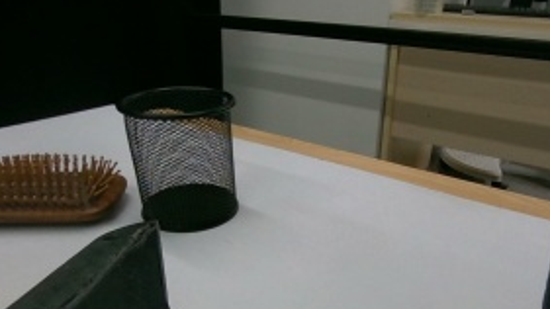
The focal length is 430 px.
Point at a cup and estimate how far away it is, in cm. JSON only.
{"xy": [179, 128], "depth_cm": 30.9}
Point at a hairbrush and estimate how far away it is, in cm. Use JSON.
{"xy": [26, 188], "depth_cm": 34.8}
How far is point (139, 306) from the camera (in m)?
0.082
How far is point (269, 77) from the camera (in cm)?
172.1
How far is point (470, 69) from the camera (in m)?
1.341
